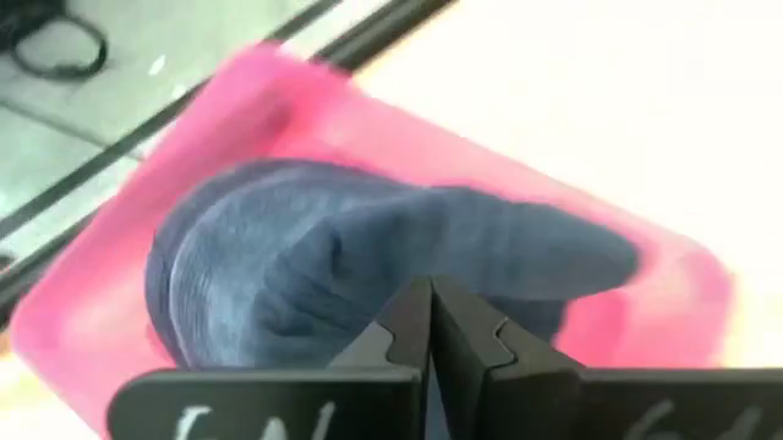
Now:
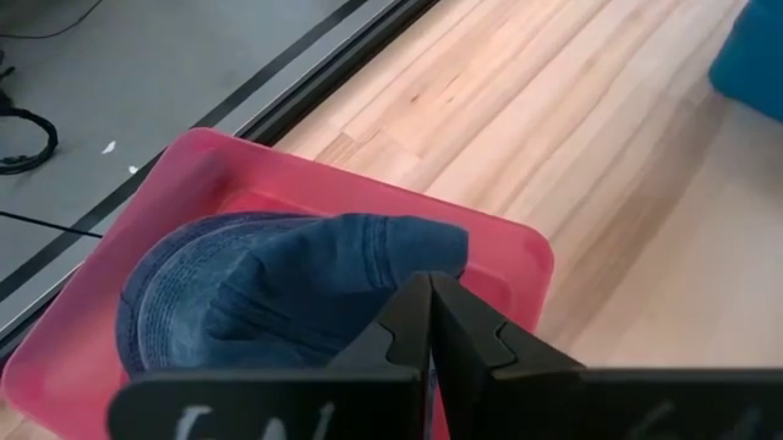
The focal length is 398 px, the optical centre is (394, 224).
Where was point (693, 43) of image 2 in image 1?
out of view
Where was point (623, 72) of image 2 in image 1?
out of view
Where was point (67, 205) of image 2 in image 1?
[112, 120]
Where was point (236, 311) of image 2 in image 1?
[299, 298]
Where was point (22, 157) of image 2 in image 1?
[73, 66]
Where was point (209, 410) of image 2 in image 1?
on the gripper
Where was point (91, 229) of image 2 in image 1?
[133, 150]
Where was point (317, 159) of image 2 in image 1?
[395, 104]
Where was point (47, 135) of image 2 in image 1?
[97, 47]
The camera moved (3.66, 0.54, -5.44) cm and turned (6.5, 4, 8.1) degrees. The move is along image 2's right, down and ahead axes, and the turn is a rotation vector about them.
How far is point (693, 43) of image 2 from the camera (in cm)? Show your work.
Match in image 1: out of view, so can't triangulate
Estimated depth ≈ 33.4 cm
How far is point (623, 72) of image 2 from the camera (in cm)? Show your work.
Match in image 1: out of view, so can't triangulate
Estimated depth ≈ 33.0 cm
